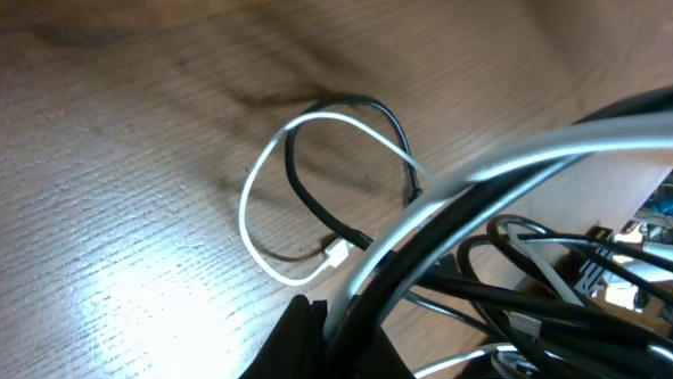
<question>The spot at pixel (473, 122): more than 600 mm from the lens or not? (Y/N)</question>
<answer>N</answer>
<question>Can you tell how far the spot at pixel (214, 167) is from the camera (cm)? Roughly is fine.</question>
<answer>20 cm</answer>
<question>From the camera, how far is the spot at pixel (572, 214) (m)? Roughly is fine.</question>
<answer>0.48 m</answer>
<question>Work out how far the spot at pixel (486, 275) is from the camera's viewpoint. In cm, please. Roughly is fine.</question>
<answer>38 cm</answer>
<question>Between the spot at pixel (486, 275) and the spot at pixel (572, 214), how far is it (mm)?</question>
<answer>185 mm</answer>
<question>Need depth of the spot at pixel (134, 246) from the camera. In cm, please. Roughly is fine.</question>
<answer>18 cm</answer>
